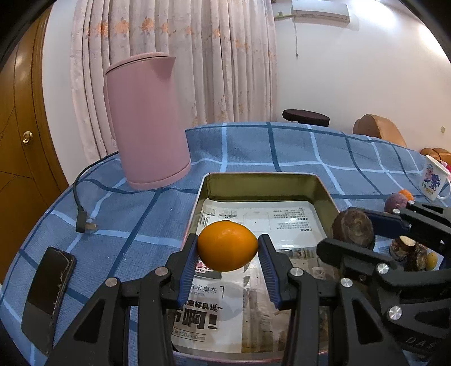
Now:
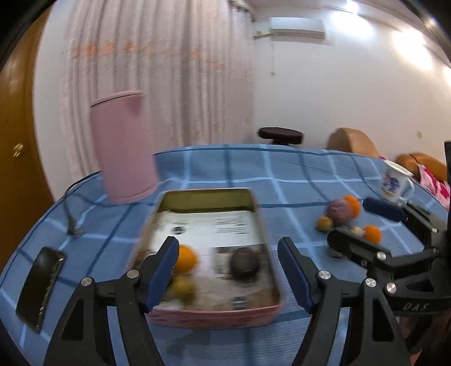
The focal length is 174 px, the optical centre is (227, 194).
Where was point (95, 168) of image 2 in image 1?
[113, 150]
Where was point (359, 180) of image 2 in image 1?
[401, 172]
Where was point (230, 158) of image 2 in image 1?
[273, 137]
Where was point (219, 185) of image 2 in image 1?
[265, 168]
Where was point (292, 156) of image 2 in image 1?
[337, 140]
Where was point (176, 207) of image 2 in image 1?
[220, 193]
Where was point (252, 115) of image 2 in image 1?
[276, 96]
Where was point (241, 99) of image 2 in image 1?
[266, 80]
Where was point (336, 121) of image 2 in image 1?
[361, 108]
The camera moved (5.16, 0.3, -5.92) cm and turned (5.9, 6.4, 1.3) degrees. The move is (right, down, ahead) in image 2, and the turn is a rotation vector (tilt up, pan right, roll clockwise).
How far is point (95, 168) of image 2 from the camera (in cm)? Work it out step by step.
Same point in image 1: (113, 150)
Lens distortion: too large to triangulate
Depth by eye: about 72.4 cm
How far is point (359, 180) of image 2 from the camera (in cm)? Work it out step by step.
Same point in image 1: (401, 172)
Lens distortion: too large to triangulate
Depth by eye: about 41.4 cm
